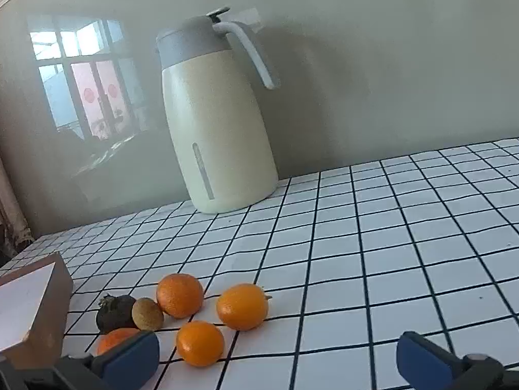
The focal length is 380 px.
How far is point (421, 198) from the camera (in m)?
0.40
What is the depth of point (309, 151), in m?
0.60
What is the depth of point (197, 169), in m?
0.50
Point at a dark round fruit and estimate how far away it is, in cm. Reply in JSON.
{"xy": [114, 313], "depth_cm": 29.5}
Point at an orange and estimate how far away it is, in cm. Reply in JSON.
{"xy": [199, 341], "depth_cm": 23.4}
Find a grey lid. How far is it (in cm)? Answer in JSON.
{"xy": [196, 37], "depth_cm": 43.4}
